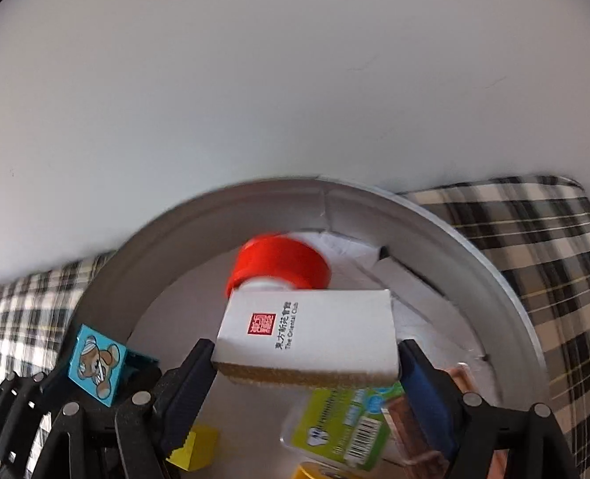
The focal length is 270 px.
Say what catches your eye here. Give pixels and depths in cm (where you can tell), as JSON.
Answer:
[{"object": "red seal", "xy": [262, 324], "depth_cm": 10.8}, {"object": "green packet", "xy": [346, 425], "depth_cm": 10.2}, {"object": "red cap", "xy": [280, 266], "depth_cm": 12.5}, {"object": "tin", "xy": [434, 251], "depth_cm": 13.7}, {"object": "copper case", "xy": [460, 376]}]

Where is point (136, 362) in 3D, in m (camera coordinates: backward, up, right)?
(-0.103, -0.056, -0.076)

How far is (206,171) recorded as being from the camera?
0.678ft

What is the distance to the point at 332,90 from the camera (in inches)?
6.38

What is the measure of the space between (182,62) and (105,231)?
0.20 meters

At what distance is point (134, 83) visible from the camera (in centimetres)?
13.9

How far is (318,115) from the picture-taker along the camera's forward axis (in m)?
0.18

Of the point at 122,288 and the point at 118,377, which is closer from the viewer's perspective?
the point at 118,377

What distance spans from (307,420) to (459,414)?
7.4 centimetres

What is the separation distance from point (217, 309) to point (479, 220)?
223 mm

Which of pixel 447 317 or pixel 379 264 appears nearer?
pixel 447 317

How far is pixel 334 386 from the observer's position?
0.09 metres

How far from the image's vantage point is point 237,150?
0.20m

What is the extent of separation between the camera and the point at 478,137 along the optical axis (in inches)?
7.31

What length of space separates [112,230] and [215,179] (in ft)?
0.45

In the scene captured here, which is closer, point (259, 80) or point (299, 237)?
point (259, 80)

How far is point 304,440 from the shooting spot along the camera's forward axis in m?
0.10

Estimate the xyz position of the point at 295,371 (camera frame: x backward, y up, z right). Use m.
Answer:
(-0.092, -0.049, 0.000)
